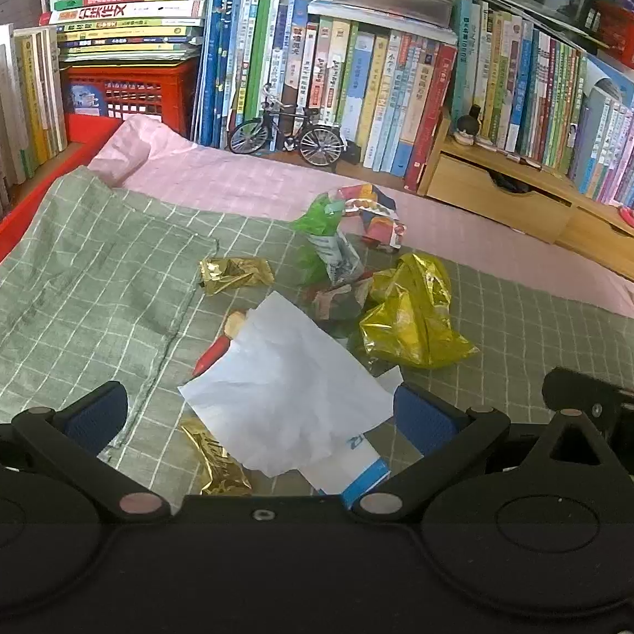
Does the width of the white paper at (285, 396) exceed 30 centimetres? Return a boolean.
False
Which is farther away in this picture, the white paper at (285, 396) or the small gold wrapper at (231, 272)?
small gold wrapper
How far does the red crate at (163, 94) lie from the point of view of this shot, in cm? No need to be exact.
55
